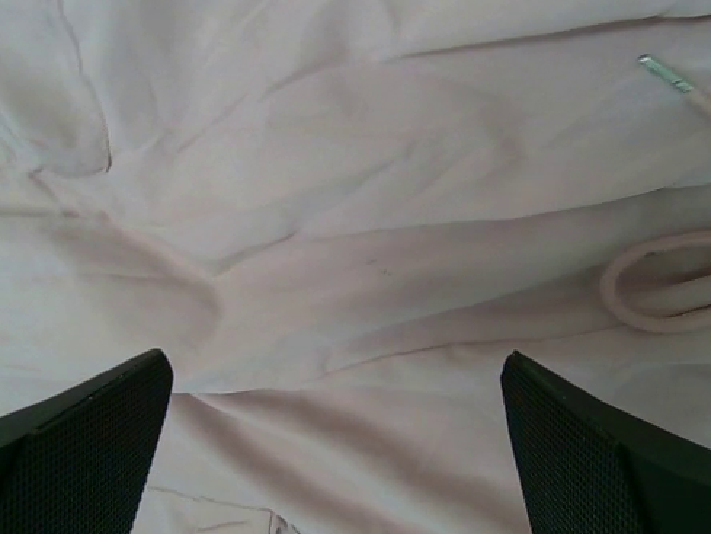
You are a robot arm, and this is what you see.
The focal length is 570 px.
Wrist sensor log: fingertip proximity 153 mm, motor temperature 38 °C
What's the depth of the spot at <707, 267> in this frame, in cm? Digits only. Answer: 19.0
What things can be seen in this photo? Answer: pale fabric, a cord with a metal tip, two dark gripper fingers
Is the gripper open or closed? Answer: The gripper is open, with a wide gap between its two fingers.
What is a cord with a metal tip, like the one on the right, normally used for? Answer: tightening or tying clothing
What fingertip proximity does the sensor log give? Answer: The log gives a fingertip proximity of 153 mm.
